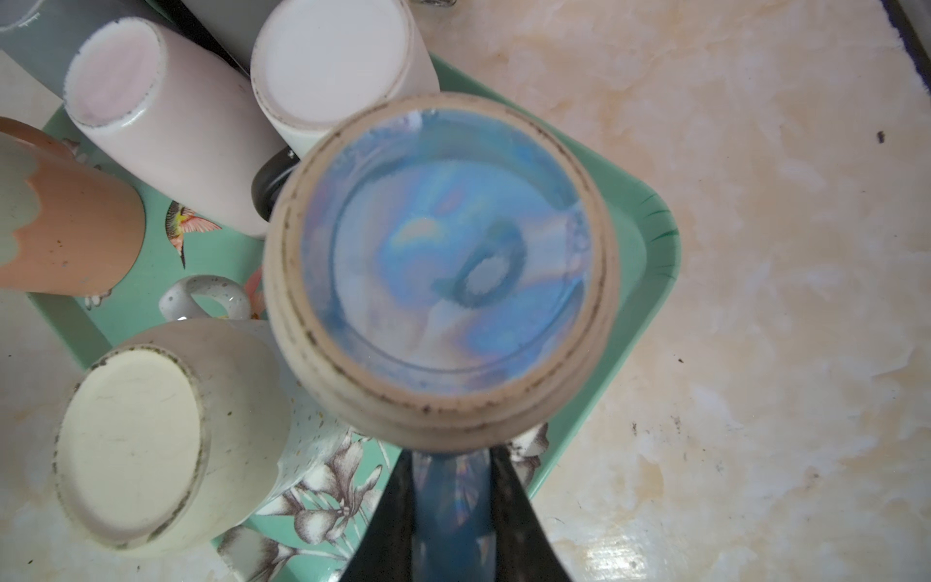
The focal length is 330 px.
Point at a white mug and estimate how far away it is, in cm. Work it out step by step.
Pixel: (195, 429)
Endpoints: (114, 349), (244, 519)
Span in the image = √((244 − 114)² + (519 − 349)²) = 214 px
Physical span ≈ 8.2 cm
Distance = focal length × physical span ÷ span in the image = 330 × 8.2 ÷ 214 = 12.6 cm
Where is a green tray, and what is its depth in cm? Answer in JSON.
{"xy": [266, 550], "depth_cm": 19.8}
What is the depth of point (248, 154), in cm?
17.0
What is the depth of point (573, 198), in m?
0.076
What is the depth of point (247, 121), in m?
0.166
